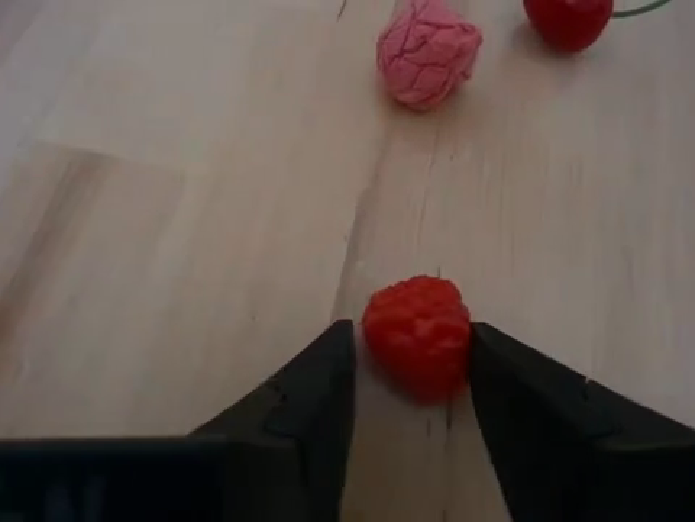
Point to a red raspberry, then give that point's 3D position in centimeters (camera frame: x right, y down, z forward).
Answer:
[417,334], at (1.5, 1.6, 10.0)

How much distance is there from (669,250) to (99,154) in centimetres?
15.9

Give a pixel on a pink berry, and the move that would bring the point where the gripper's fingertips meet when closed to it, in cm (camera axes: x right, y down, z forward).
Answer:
[429, 54], offset (0.7, -7.5, 1.5)

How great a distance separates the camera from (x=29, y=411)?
0.351 ft

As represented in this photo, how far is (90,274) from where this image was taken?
0.390ft

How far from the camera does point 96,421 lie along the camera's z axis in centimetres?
10.6

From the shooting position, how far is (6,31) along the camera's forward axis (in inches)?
5.84

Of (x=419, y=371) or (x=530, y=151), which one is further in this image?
(x=530, y=151)

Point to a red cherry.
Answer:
[568, 18]

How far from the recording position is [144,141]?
0.13 metres

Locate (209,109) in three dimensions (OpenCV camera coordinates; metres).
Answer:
(-0.040, -0.044, 0.138)

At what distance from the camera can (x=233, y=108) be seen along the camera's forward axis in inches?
5.44

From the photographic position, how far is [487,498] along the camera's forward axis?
0.329 ft

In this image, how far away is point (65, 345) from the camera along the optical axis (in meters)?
0.11

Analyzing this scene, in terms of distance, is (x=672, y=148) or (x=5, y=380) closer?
(x=5, y=380)

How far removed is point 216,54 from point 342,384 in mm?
114

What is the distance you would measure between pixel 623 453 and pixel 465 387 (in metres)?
0.06

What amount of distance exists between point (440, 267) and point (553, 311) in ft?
0.10

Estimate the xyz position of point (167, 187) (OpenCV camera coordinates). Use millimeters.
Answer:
(-48, -20, 128)

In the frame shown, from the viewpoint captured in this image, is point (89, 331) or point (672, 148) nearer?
point (89, 331)
